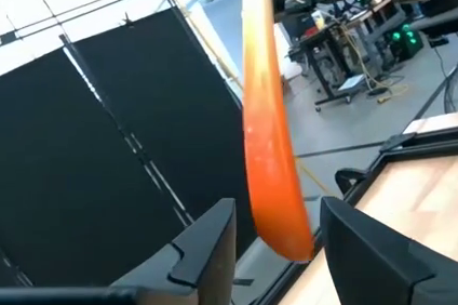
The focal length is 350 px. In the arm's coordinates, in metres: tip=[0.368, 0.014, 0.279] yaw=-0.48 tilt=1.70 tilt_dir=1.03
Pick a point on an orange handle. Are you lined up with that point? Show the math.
Orange handle: at (271, 166)
Spot straight below the gripper: below the picture
Error right in the picture ≈ 0.006 m
Error up in the picture ≈ -0.020 m (measured parallel to the ground, though from here the point appears above the landing spot)
Picture right, in the arm's axes = (cos(yaw), sin(yaw)) = (cos(-0.48), sin(-0.48)) = (0.887, -0.462)
Picture up, in the arm's axes = (-sin(yaw), cos(yaw)) = (0.462, 0.887)
Move = error right × picture right + error up × picture up = 0.006 × (0.887, -0.462) + (-0.020) × (0.462, 0.887) = (-0.004, -0.021) m
New position = tip + move = (0.368, 0.014) + (-0.004, -0.021) = (0.364, -0.007) m
Distance to move = √((-0.004)² + (-0.021)²) = 0.021 m
Lined up (within 0.02 m)? 0.021 ≥ 0.02, so no
